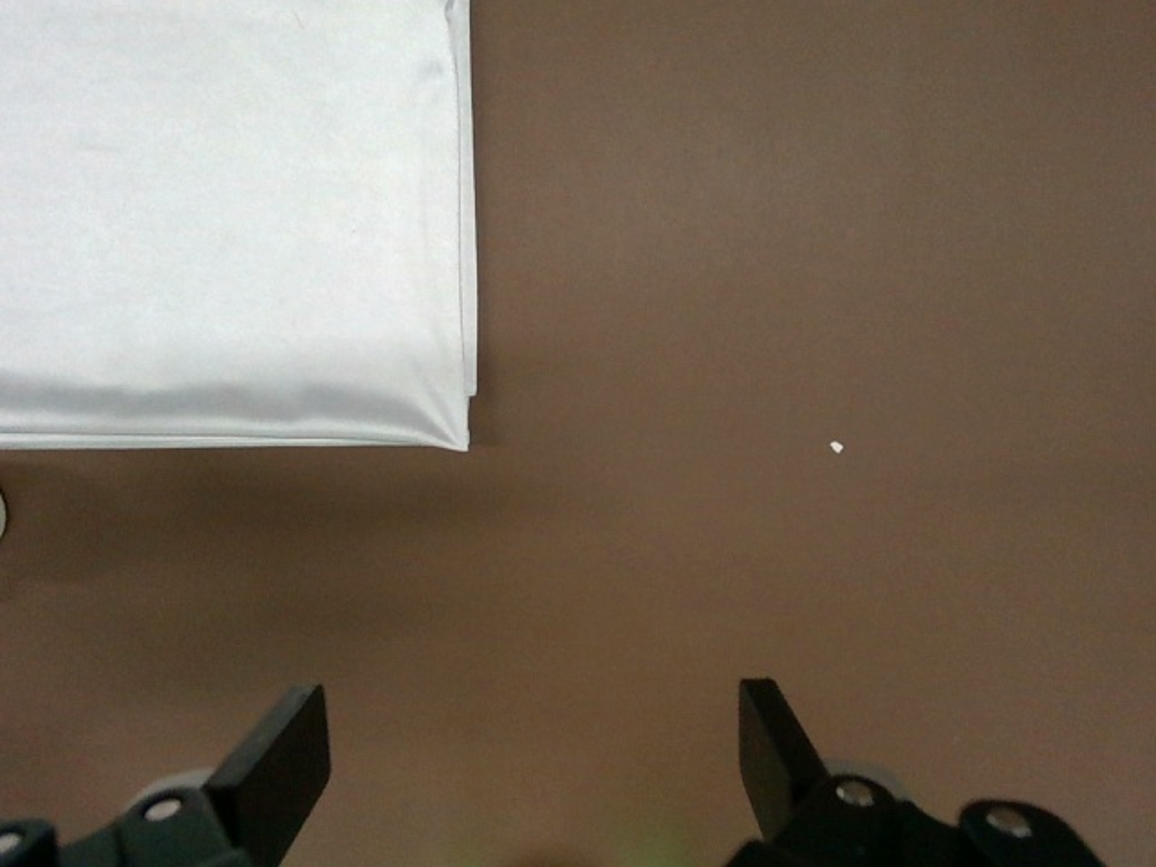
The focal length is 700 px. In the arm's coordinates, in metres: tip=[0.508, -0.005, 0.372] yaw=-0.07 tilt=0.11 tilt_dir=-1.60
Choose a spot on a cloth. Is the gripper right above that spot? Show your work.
Cloth: pixel (239, 266)
Where the gripper would land: (559, 402)
Gap right in the picture: about -0.225 m
Gap up in the picture: about 0.105 m
Picture right, in the arm's axes = (cos(yaw), sin(yaw)) = (cos(-0.07), sin(-0.07)) = (0.998, -0.070)
Picture up, in the arm's axes = (-sin(yaw), cos(yaw)) = (0.070, 0.998)
Move = gap right * picture right + gap up * picture up = -0.225 * (0.998, -0.070) + 0.105 * (0.070, 0.998) = (-0.217, 0.121) m
Goal = tip + move = (0.508, -0.005) + (-0.217, 0.121) = (0.291, 0.116) m
Length of the move = sqrt((-0.217)^2 + 0.121^2) = 0.248 m
Lined up (within 0.02 m)? 0.248 >= 0.02, so no
